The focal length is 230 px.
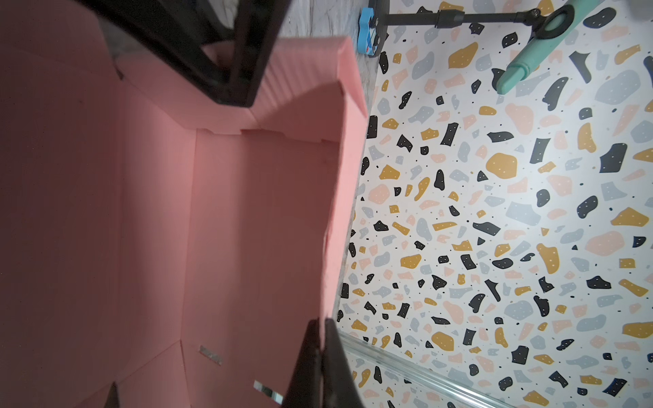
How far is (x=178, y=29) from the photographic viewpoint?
0.062 m

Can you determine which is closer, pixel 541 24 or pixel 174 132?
pixel 174 132

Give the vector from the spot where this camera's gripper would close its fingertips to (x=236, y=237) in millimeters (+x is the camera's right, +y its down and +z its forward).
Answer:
(-48, -31, 39)

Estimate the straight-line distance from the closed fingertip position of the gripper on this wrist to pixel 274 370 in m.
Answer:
0.061

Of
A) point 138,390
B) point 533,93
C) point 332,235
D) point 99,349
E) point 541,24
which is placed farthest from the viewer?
point 533,93

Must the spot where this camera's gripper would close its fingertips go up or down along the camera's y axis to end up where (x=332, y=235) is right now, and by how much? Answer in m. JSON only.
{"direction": "up", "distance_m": 0.039}

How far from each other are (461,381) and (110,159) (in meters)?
0.965

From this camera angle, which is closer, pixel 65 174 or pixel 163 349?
pixel 65 174

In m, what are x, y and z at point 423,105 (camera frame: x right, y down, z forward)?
(0.256, -0.224, 0.573)

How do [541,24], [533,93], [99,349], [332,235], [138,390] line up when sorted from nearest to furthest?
[332,235]
[99,349]
[138,390]
[541,24]
[533,93]

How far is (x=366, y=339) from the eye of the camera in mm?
787

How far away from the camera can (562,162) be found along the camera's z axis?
0.503 m

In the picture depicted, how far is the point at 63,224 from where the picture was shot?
0.289 feet

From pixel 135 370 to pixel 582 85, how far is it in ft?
2.561

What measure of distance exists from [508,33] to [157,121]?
0.672 metres

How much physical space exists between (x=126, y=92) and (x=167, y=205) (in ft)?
0.181

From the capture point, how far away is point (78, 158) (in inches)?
3.48

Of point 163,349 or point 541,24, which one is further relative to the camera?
point 541,24

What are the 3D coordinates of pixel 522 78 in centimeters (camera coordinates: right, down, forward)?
(30.1, -17.2, 34.0)

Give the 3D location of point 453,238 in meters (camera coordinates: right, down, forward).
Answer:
(0.359, 0.093, 0.619)

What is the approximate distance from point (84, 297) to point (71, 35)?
0.316 ft

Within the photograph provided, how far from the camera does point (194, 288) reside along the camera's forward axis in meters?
0.148

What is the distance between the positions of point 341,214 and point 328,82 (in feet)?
0.157

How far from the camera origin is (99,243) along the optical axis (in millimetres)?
100

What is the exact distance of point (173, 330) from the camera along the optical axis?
150mm

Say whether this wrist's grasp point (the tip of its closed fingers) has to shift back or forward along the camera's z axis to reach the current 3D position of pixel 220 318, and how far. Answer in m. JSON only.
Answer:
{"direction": "forward", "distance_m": 0.048}

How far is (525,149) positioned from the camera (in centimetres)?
52.1
